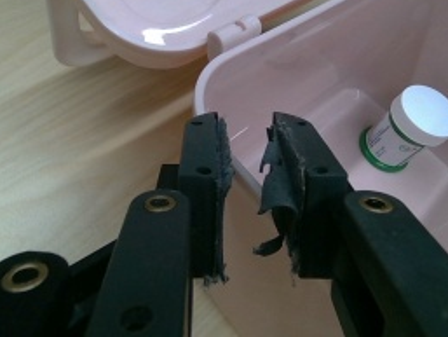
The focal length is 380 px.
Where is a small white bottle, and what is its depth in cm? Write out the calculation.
Position in the image: (420, 123)
Opposite edges: (375, 165), (444, 96)
Apparent size = √((444 − 375)² + (165 − 96)²) = 98 px
True size ≈ 6.4 cm
Depth = focal length × true size / apparent size = 380 × 6.4 / 98 = 24.8 cm
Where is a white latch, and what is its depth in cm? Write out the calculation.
Position in the image: (241, 30)
Opposite edges: (207, 47), (258, 21)
Apparent size = √((258 − 207)² + (47 − 21)²) = 57 px
True size ≈ 1.9 cm
Depth = focal length × true size / apparent size = 380 × 1.9 / 57 = 12.7 cm
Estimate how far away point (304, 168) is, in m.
0.08
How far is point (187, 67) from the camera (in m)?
0.29
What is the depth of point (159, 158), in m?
0.25
